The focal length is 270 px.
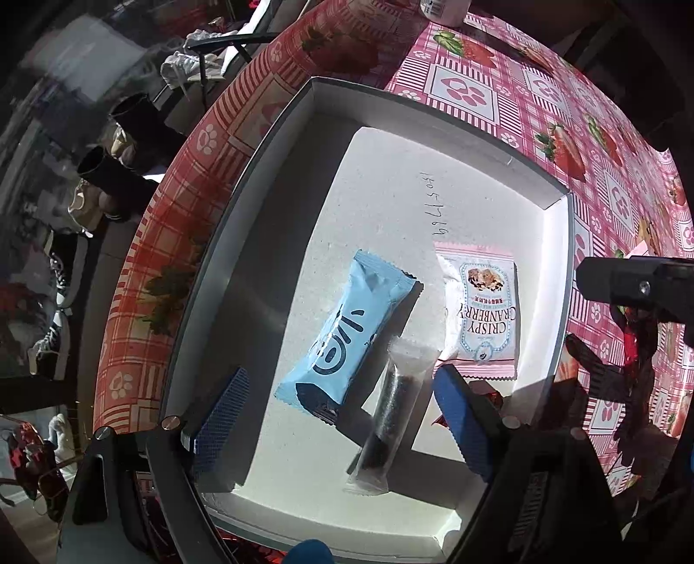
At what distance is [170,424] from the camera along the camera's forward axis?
65 mm

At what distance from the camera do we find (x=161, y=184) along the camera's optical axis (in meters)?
0.100

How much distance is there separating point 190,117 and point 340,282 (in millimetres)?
918

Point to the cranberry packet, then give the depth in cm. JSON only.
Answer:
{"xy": [482, 317], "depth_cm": 13.0}

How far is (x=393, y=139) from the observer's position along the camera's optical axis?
0.532 feet

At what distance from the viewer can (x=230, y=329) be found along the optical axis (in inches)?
5.68

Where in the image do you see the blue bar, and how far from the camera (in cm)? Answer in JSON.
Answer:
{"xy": [347, 330], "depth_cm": 13.2}

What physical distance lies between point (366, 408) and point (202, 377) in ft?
0.322

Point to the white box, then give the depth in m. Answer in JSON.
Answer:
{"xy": [278, 156], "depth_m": 0.145}

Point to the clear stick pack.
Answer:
(391, 408)

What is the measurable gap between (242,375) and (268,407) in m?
0.050

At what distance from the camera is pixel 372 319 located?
13.4 centimetres

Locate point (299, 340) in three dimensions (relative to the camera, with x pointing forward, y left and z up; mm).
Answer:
(145, 23, -25)

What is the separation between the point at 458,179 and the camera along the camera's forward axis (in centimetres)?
15.9

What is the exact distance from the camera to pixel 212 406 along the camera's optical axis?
0.078 m

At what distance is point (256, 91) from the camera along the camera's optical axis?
0.134m

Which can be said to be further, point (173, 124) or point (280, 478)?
point (173, 124)

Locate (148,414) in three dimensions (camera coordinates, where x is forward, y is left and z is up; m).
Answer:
(0.125, 0.124, -0.077)

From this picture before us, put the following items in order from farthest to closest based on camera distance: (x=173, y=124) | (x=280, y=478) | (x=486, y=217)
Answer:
(x=173, y=124), (x=486, y=217), (x=280, y=478)

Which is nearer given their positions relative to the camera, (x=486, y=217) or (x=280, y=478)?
(x=280, y=478)

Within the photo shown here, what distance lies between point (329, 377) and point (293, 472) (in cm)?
7.2

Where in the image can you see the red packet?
(490, 397)
